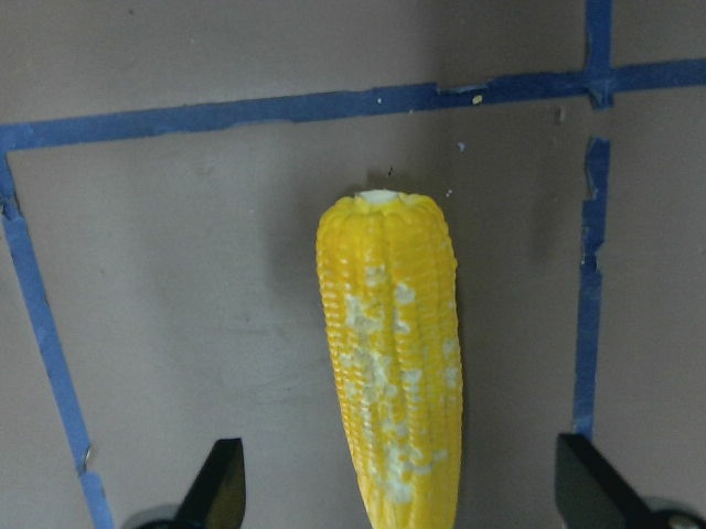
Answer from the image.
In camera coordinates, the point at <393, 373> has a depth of 7.3 inches.
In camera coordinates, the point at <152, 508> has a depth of 10.3 inches.
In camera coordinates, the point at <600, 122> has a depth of 8.1 inches.
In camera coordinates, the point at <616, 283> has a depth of 8.9 inches.
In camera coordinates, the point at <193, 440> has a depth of 9.8 inches.
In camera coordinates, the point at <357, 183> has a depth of 8.4 inches.
